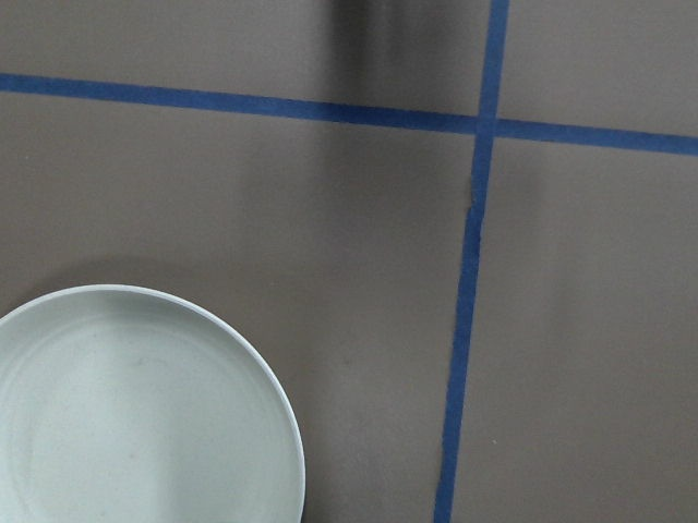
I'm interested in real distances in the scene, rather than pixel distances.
Length of the straight line joining the spot at pixel (x=141, y=76) and the spot at pixel (x=94, y=418)?
Answer: 7.8 in.
camera to the spot at pixel (x=516, y=216) distance pls
Answer: 11.1 in.
Guess how far the spot at pixel (x=94, y=418) is from the lens.
Answer: 11.5 in.
what is distance of the spot at pixel (x=277, y=71) to the camera
Answer: 11.0 in.
Find the distance between the spot at pixel (x=207, y=146) and the camera.
Answer: 11.1 in.
Can you tell how far the spot at pixel (x=590, y=422) is from the camera?
Answer: 11.4 in.
